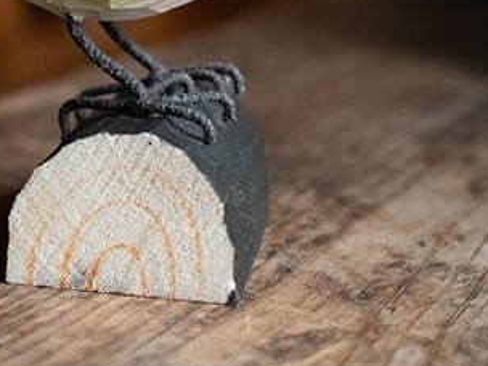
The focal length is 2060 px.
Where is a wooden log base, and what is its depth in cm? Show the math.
Pixel: (145, 211)
Opposite edges: (10, 230), (267, 195)
Size in the image = √((267 - 10)² + (230 - 195)²) = 259 px
Actual size ≈ 4.4 cm
Distance = focal length × actual size / size in the image = 2060 × 4.4 / 259 = 35.0 cm
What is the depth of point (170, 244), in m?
0.348
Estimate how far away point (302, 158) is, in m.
0.447
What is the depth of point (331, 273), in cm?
36.6
